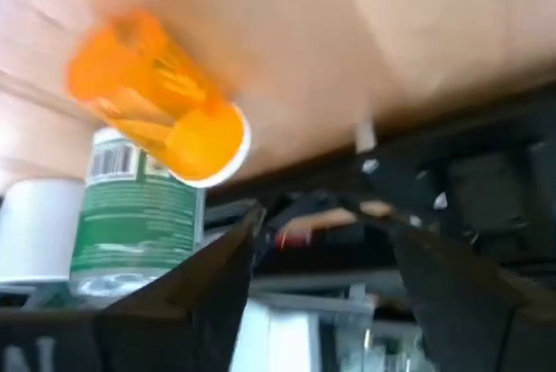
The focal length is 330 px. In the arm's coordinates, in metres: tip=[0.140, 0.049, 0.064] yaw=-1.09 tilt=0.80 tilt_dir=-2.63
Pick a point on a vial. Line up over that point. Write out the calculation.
Vial: pixel (163, 112)
Going straight down, the gripper lands at: (308, 51)
Gap right in the image: about -0.060 m
Gap up in the image: about -0.002 m
Image right, in the arm's axes = (cos(yaw), sin(yaw)) = (cos(-1.09), sin(-1.09)) = (0.462, -0.887)
Image up, in the arm's axes = (-sin(yaw), cos(yaw)) = (0.887, 0.462)
Move = gap right * image right + gap up * image up = -0.060 * (0.462, -0.887) + (-0.002) * (0.887, 0.462) = (-0.029, 0.052) m
Target = tip + move = (0.140, 0.049) + (-0.029, 0.052) = (0.111, 0.101) m
Distance to move = sqrt((-0.029)^2 + 0.052^2) = 0.060 m
Lined up before moving (within 0.02 m)? 0.060 >= 0.02, so no
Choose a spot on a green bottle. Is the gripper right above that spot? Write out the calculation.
Green bottle: pixel (131, 221)
Going straight down, the gripper lands at: (308, 51)
Gap right in the image: about -0.083 m
Gap up in the image: about -0.040 m
Image right, in the arm's axes = (cos(yaw), sin(yaw)) = (cos(-1.09), sin(-1.09)) = (0.462, -0.887)
Image up, in the arm's axes = (-sin(yaw), cos(yaw)) = (0.887, 0.462)
Move = gap right * image right + gap up * image up = -0.083 * (0.462, -0.887) + (-0.040) * (0.887, 0.462) = (-0.074, 0.055) m
Target = tip + move = (0.140, 0.049) + (-0.074, 0.055) = (0.066, 0.104) m
Distance to move = sqrt((-0.074)^2 + 0.055^2) = 0.092 m
Lined up (within 0.02 m)? 0.092 >= 0.02, so no
